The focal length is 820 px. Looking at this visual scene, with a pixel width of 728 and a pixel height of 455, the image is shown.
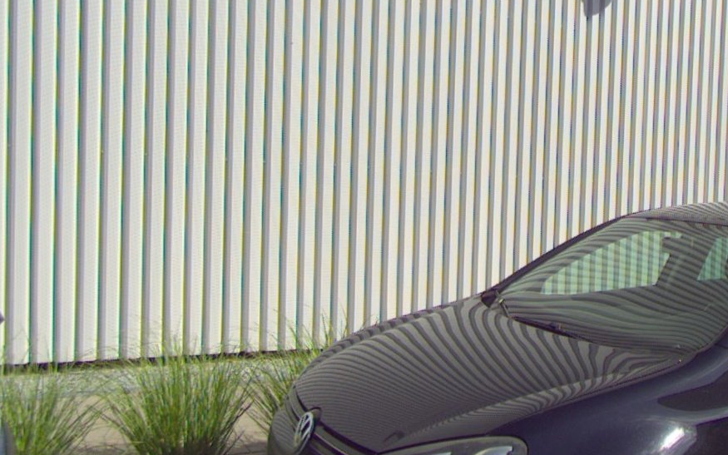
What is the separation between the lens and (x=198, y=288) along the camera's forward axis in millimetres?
6533

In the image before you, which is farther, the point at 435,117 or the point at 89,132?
the point at 435,117

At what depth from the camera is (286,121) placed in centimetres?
669

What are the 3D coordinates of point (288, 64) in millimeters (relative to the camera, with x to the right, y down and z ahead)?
(-584, -1248, 6665)

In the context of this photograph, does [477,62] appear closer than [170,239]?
No

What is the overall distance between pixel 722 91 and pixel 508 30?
277 centimetres

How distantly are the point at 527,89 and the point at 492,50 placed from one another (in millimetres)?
500

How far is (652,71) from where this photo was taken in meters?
8.10

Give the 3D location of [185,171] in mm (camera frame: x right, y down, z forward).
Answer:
(-1330, -402, 6405)

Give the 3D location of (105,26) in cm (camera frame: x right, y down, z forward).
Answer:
(-183, -139, 616)

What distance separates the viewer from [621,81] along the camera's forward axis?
7.92m

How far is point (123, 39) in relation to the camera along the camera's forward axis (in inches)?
243

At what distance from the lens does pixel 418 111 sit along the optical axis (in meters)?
7.13

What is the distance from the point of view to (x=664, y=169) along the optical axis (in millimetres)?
8245

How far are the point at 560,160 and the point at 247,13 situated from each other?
3173mm

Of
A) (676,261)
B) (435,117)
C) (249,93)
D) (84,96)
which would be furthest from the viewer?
(435,117)

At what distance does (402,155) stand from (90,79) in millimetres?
2497

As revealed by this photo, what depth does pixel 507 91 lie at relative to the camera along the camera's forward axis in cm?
746

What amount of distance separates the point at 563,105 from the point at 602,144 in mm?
573

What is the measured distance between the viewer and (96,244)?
621 centimetres

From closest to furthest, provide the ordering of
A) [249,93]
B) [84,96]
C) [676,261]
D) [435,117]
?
1. [676,261]
2. [84,96]
3. [249,93]
4. [435,117]

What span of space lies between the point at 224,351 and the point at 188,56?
2.18 m
